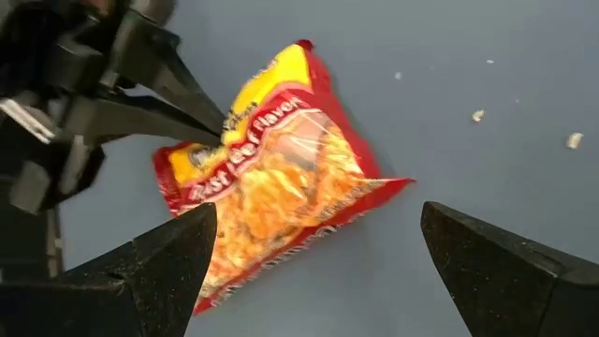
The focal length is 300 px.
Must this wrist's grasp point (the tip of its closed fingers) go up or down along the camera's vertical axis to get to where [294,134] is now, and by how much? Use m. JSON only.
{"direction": "up", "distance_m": 0.035}

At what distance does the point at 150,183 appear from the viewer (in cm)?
26.1

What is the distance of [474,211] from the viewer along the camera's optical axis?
5.23 inches

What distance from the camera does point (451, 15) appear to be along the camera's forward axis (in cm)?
15.3

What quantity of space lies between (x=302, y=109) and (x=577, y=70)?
4.57 inches

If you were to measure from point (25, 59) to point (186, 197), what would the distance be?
100mm

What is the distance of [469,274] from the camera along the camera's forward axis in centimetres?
8.3

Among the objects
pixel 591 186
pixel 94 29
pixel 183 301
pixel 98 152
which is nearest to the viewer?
pixel 183 301

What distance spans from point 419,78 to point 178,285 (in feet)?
0.47

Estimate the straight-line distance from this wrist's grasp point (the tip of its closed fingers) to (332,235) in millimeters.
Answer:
60

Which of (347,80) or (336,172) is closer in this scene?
(336,172)

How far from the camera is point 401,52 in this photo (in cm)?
16.4

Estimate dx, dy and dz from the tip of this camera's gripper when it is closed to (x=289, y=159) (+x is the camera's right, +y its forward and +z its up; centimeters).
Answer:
(-1.4, 4.2, 2.3)

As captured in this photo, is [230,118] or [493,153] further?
[230,118]

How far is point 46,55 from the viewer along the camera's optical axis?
0.15 m

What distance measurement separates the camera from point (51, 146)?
180mm

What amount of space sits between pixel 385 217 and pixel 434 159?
37 mm

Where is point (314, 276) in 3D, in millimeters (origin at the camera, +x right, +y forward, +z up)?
(10, 167, -59)

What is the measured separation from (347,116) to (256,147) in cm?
5.5

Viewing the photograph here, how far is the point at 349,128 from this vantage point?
0.16 meters

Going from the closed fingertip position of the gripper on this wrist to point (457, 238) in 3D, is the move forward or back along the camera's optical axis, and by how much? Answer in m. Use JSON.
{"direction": "back", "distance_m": 0.022}

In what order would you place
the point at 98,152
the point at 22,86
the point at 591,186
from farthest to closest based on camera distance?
the point at 98,152 → the point at 22,86 → the point at 591,186

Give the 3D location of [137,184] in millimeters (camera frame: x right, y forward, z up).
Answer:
(-142, 271, -15)

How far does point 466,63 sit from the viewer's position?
0.14 meters

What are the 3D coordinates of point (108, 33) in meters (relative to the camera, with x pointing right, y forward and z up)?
(-0.104, 0.167, 0.074)

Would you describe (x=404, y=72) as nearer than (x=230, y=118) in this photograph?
Yes

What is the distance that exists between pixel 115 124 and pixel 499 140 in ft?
0.66
